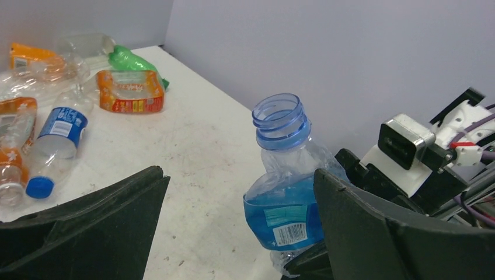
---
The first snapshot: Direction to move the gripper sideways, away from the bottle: right.
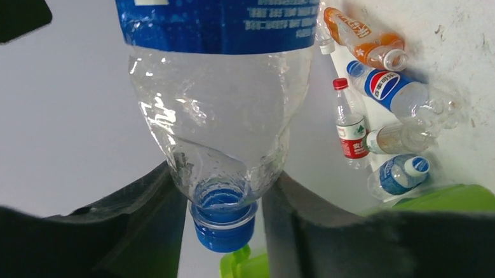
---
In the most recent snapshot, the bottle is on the right.
